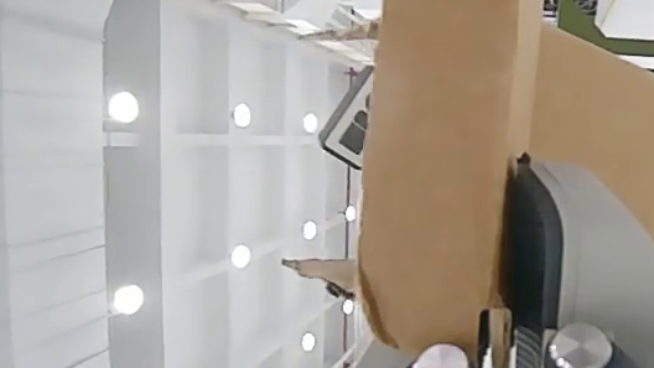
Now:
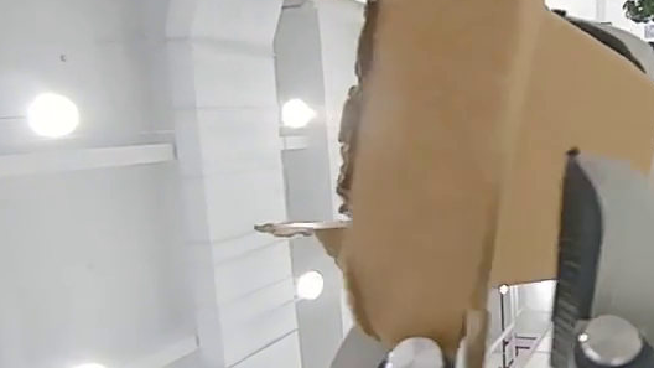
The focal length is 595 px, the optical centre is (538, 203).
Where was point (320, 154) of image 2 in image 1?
[149, 155]
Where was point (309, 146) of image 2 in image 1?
[138, 145]
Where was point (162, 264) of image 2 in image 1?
out of view
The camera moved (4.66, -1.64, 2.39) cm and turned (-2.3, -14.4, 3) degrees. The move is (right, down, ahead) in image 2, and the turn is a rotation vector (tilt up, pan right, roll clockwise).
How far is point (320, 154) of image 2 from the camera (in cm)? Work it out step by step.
Same point in image 1: (149, 155)
Lens distortion: too large to triangulate
Estimated depth: about 514.3 cm
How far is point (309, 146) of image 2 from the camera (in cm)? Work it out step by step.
Same point in image 1: (138, 145)
Lens distortion: too large to triangulate
Estimated depth: about 515.6 cm
